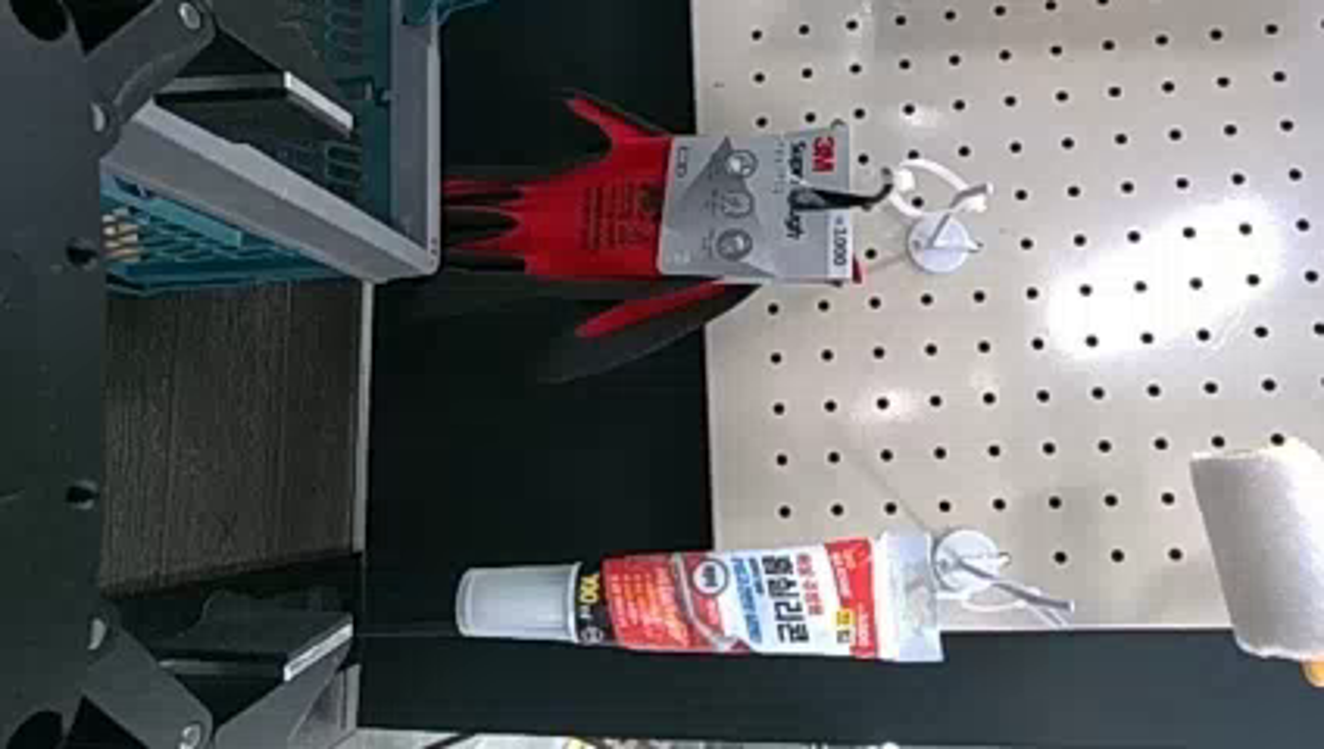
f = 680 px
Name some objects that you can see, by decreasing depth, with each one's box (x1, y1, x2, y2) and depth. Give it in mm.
- white pegboard hook: [890, 159, 993, 275], 385 mm
- white pegboard: [693, 0, 1324, 627], 374 mm
- white pegboard hook: [934, 531, 1074, 627], 357 mm
- red and black glove: [443, 94, 756, 381], 317 mm
- silicone sealant tube: [456, 534, 943, 662], 287 mm
- white paint roller: [1193, 440, 1324, 687], 272 mm

